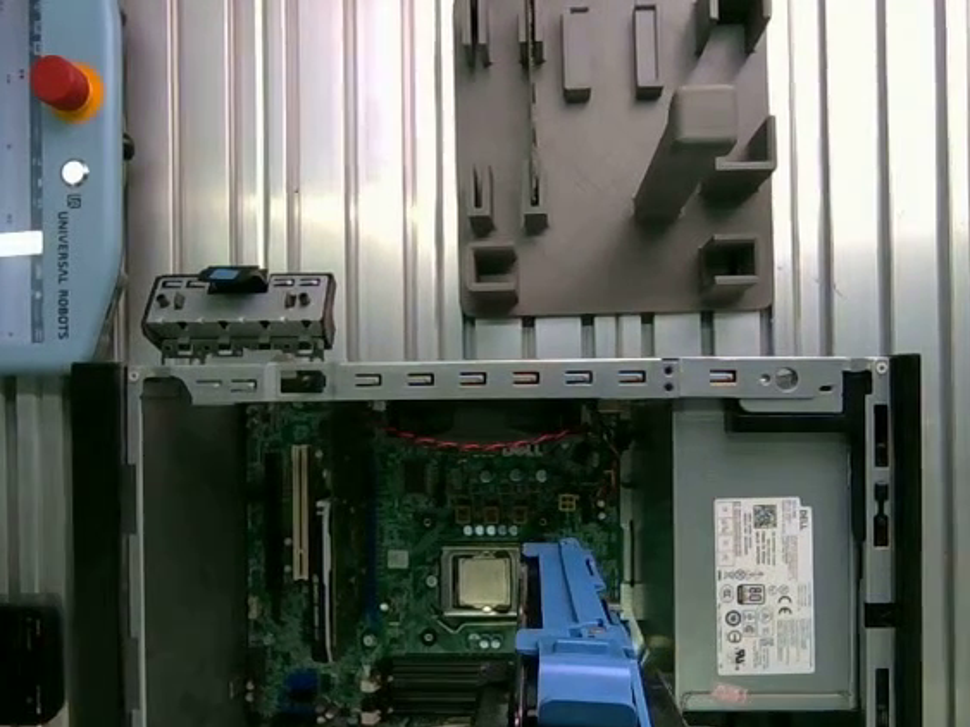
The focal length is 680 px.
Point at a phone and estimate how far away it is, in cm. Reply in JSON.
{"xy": [19, 633], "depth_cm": 45.1}
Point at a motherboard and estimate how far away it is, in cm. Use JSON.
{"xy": [395, 515], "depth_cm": 44.2}
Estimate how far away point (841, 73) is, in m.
0.45
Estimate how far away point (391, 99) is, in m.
0.46
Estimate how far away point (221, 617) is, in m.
0.41
